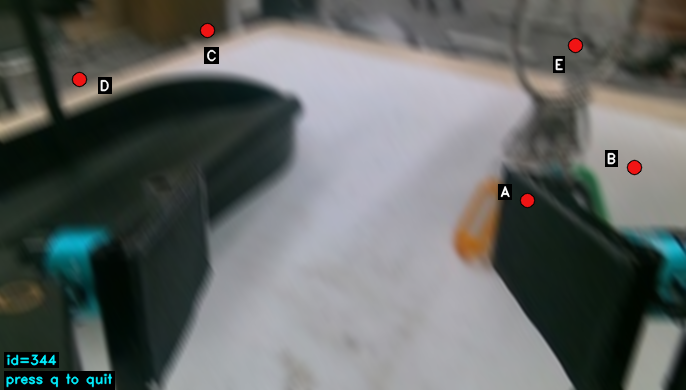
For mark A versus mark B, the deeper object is mark B.
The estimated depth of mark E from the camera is 2719mm.
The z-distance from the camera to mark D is 1947mm.
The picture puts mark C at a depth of 2454mm.
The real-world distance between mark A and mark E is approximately 3052mm.
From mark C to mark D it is 771mm.
